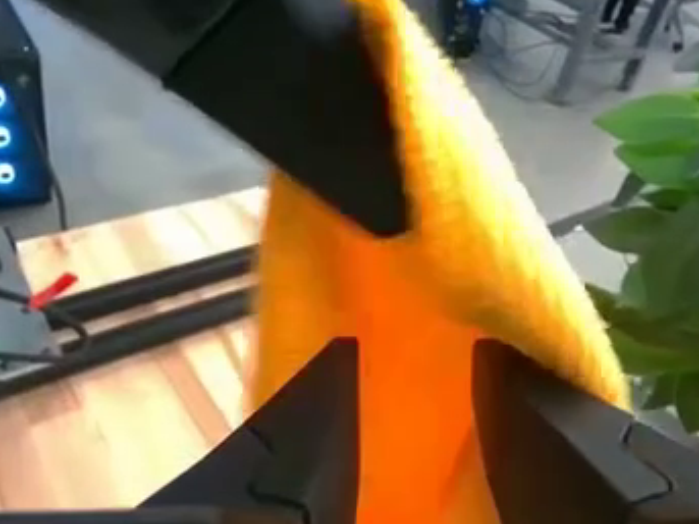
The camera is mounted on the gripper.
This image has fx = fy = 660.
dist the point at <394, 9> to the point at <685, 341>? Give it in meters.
0.162 m
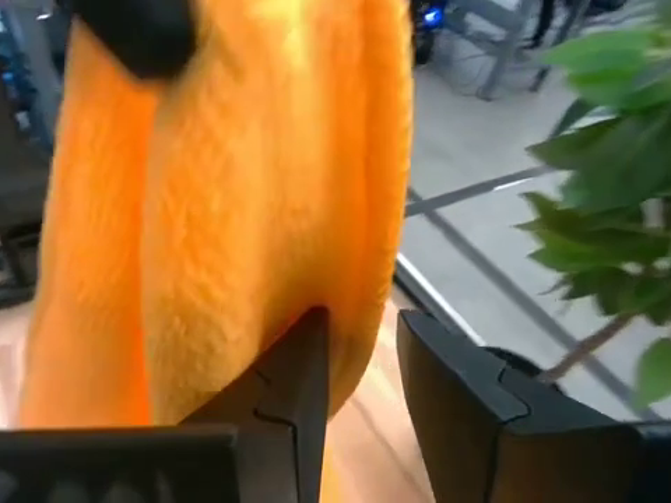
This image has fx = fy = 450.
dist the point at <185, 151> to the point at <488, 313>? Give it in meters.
1.853 m
